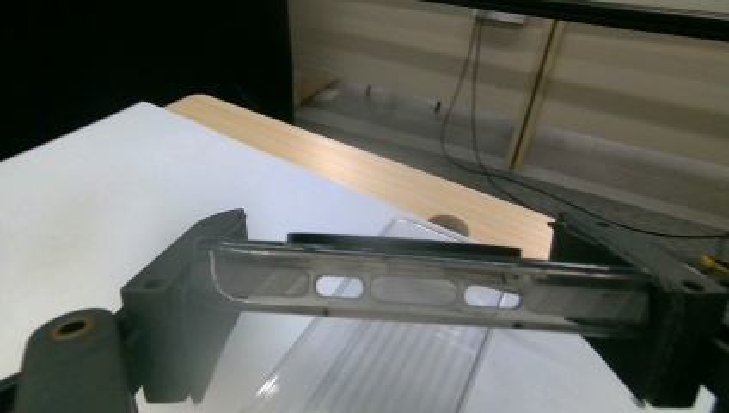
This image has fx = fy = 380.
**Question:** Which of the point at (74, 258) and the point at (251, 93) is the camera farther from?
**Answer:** The point at (251, 93).

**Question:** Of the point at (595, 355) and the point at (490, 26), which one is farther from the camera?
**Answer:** The point at (490, 26).

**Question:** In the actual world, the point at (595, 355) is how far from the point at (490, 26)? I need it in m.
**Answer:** 1.244 m.

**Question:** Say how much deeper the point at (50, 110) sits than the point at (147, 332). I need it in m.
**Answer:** 0.703 m.

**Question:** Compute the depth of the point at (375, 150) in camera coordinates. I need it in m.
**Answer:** 1.767 m.

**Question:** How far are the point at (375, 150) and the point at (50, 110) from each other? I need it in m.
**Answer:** 1.223 m.

